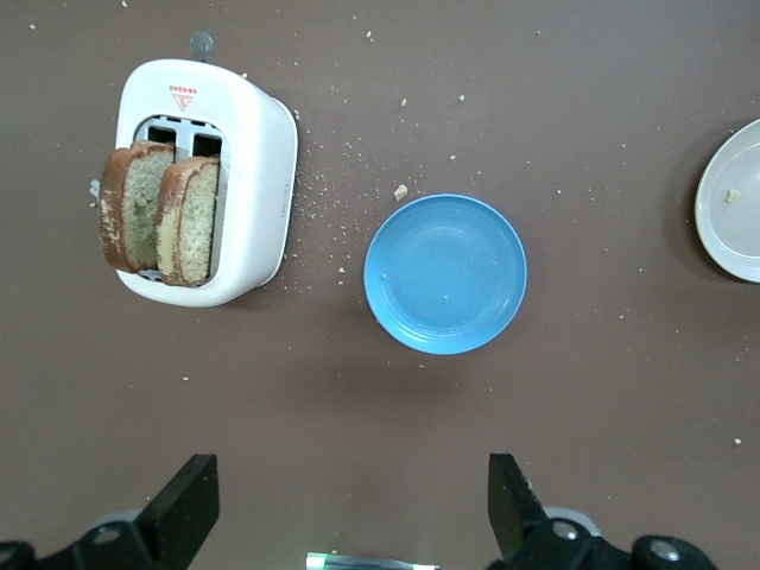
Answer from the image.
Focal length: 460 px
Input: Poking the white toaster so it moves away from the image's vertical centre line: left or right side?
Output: right
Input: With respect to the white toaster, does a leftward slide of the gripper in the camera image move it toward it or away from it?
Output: toward it
